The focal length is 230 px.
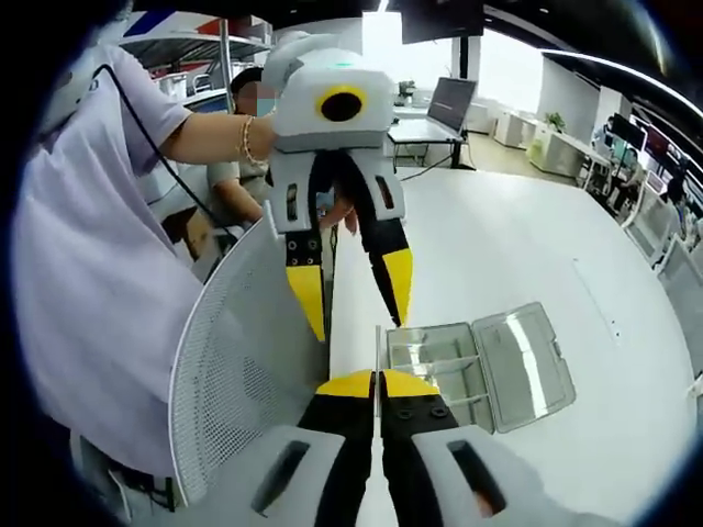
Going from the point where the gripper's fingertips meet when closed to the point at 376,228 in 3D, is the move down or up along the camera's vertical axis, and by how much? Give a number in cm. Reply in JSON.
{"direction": "up", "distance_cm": 8.1}

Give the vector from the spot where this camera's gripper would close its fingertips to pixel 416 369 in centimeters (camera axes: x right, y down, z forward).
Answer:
(4.8, 7.1, 13.5)

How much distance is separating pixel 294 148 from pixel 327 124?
0.106 feet

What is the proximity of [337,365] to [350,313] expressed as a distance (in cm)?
9.0

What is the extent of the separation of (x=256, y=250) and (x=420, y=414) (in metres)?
0.286

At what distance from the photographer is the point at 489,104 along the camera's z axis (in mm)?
3391

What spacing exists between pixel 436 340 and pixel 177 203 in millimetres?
1746

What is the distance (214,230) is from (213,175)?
33.0 centimetres

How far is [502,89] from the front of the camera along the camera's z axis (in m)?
3.076

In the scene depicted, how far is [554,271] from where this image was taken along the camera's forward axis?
0.410 meters

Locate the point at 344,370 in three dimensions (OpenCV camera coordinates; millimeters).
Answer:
(-34, 144, 301)

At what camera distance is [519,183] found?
718 mm

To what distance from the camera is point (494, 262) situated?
0.436 metres

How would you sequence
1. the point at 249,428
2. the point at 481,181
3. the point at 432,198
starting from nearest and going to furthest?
the point at 249,428 → the point at 432,198 → the point at 481,181

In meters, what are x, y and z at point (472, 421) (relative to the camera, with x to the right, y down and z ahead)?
(0.118, 0.174, 0.201)

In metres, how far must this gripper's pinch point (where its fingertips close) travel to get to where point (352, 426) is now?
0.067

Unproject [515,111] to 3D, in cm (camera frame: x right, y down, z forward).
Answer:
(310.8, -331.2, 332.8)

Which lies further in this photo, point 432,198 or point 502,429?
point 432,198

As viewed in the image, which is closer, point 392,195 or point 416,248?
point 392,195

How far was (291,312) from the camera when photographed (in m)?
0.324

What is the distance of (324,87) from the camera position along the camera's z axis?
0.305ft

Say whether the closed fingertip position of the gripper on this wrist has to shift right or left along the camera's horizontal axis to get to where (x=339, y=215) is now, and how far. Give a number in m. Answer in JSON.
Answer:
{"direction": "left", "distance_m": 0.035}

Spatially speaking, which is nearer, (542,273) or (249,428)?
(249,428)

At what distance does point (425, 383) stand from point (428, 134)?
89.9 centimetres

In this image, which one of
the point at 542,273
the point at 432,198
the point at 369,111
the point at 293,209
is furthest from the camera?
the point at 432,198

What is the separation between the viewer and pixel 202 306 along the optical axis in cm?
20.2

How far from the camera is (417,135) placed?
0.746 metres
